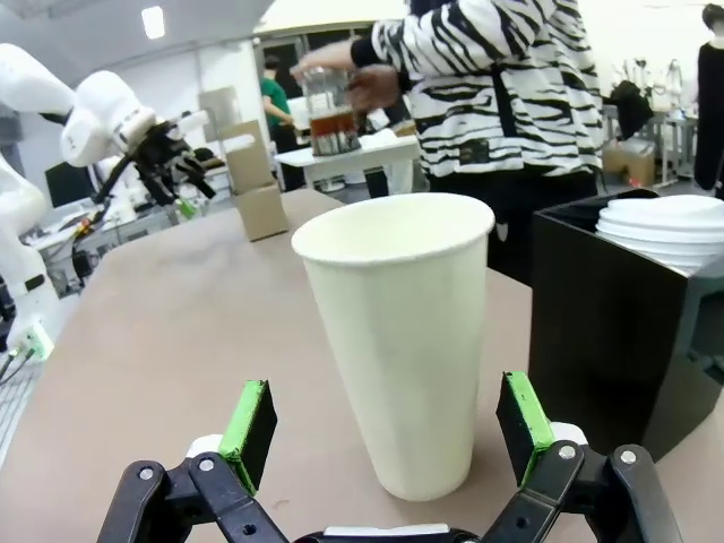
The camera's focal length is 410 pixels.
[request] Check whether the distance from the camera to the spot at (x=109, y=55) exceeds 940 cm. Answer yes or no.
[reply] No
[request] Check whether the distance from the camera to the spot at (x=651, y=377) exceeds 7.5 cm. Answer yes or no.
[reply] Yes
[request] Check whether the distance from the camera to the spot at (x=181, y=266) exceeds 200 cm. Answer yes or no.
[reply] No
